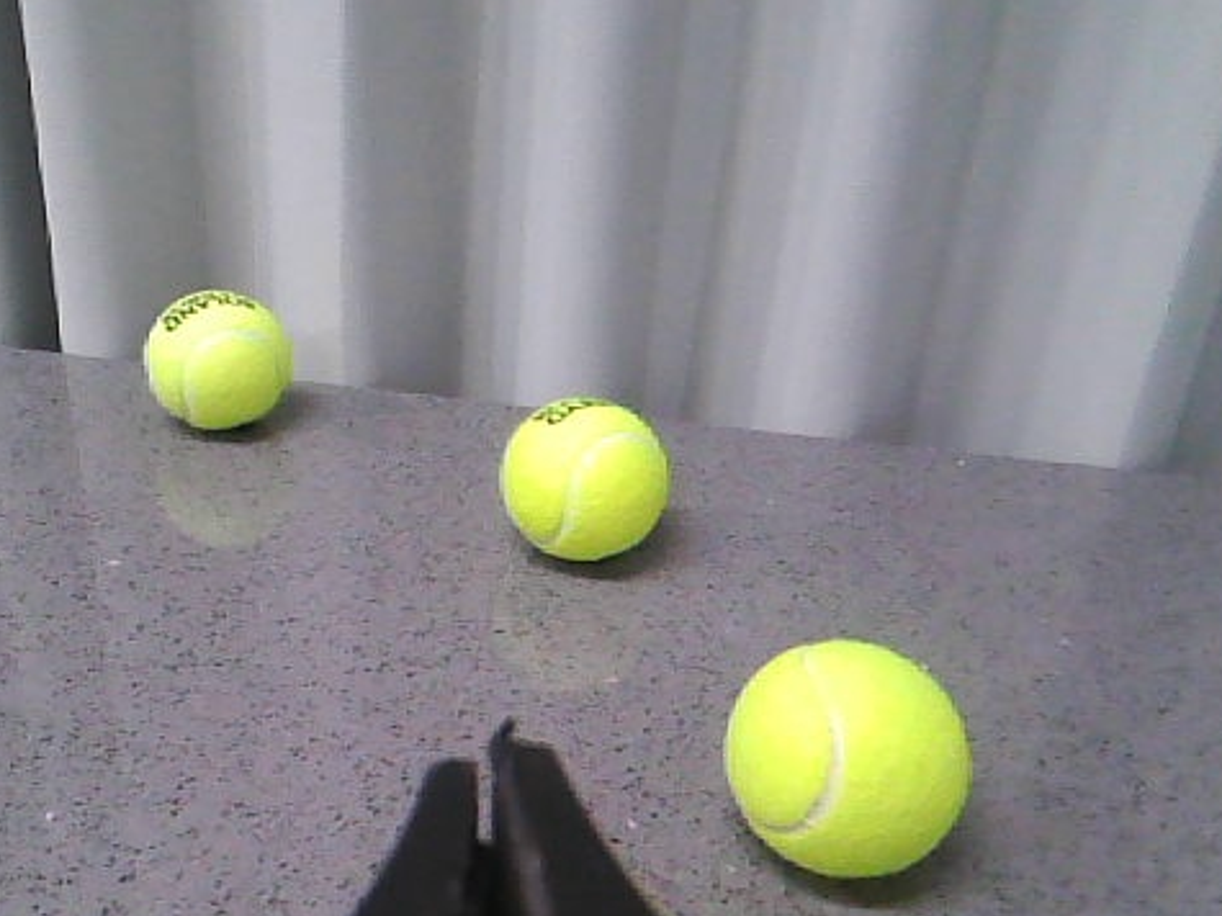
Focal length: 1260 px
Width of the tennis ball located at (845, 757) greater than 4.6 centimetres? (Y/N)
Y.
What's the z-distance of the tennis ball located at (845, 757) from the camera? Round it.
34 centimetres or so.
